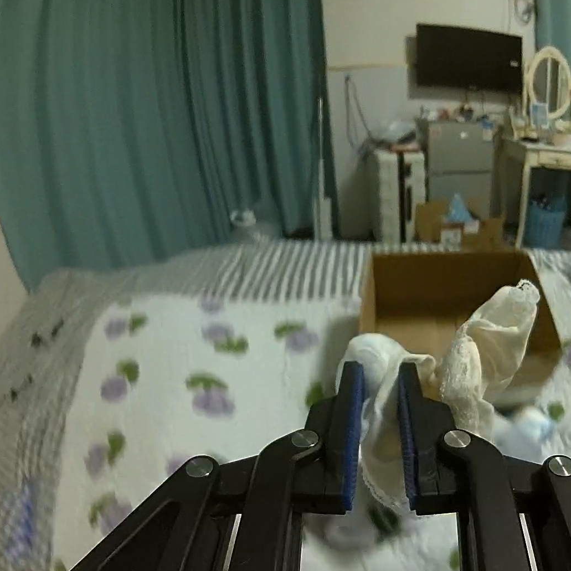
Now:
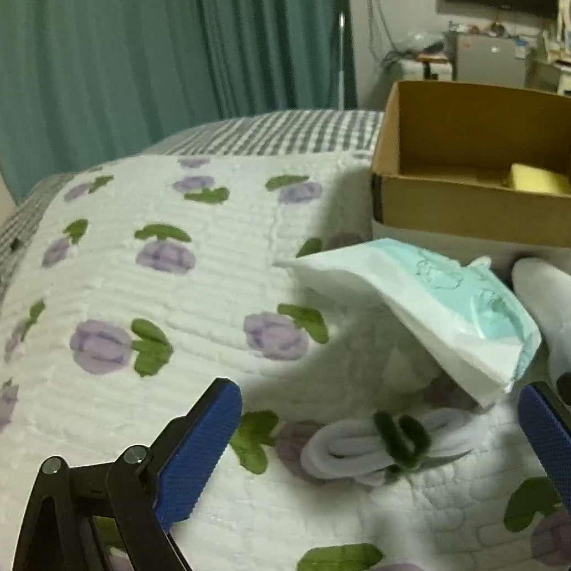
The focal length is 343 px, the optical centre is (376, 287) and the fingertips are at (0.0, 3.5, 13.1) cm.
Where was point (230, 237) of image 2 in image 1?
[255, 384]
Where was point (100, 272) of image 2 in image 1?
[167, 417]
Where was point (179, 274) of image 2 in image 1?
[227, 420]
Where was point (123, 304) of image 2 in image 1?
[193, 444]
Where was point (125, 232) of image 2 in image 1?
[175, 379]
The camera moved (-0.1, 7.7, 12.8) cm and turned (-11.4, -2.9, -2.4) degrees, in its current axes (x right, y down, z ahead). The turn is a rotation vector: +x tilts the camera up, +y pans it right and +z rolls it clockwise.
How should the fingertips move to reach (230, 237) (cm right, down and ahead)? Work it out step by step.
In image 1: (255, 384)
Lens distortion: too large to triangulate
Estimated depth ~ 28.3 cm
Right of the camera ~ -13.0 cm
Down from the camera ~ -4.4 cm
From the fingertips = (right, down, depth) - fingertips = (-13.0, -4.4, 28.3) - (0.0, 3.5, 13.1) = (-13.0, -7.9, 15.2) cm
Between the fingers? no
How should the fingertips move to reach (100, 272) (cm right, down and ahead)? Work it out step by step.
In image 1: (167, 417)
Lens distortion: too large to triangulate
Estimated depth ~ 19.7 cm
Right of the camera ~ -21.0 cm
Down from the camera ~ -1.2 cm
From the fingertips = (right, down, depth) - fingertips = (-21.0, -1.2, 19.7) - (0.0, 3.5, 13.1) = (-21.0, -4.7, 6.6) cm
Between the fingers? no
